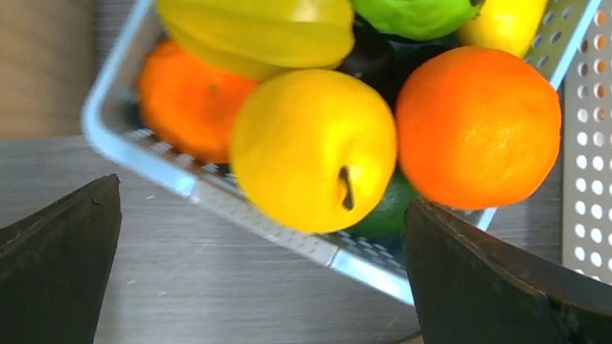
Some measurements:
1. Is the orange seen at [478, 126] wider than what fits between fingers that open to 40 millimeters? (Y/N)
Y
2. Consider the yellow lemon-like fruit seen at [311, 145]. Is the orange seen at [478, 126] to its right or its left in the image?
right
